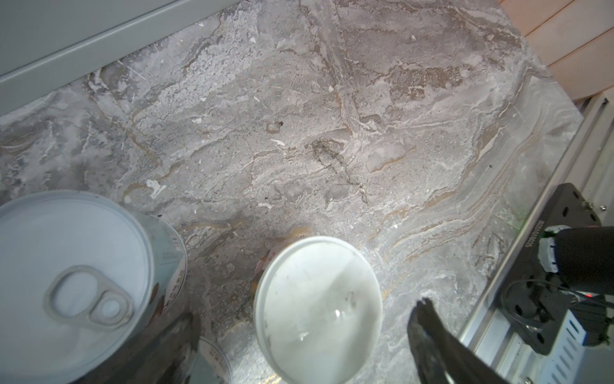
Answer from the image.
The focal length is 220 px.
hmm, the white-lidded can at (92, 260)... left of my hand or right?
Left, no doubt.
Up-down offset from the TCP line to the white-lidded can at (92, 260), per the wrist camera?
Just 0.021 m up.
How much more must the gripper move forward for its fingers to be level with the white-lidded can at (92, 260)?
About 0.014 m, forward only.
